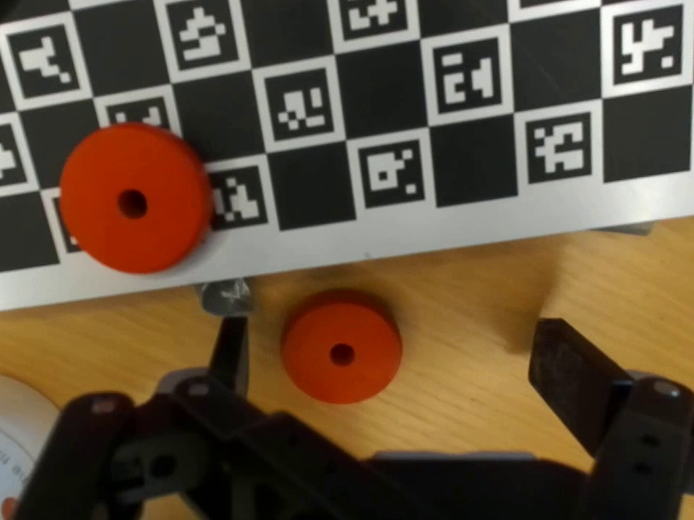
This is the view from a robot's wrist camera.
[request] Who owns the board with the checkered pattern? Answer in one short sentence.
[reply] The photo can't show who owns the board.
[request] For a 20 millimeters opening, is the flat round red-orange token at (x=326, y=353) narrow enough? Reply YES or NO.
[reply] NO
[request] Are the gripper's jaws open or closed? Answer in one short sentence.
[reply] The gripper's jaws are open.
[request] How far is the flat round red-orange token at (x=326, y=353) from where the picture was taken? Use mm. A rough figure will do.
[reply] 160 millimeters
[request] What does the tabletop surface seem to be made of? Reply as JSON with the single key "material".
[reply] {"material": "wood"}
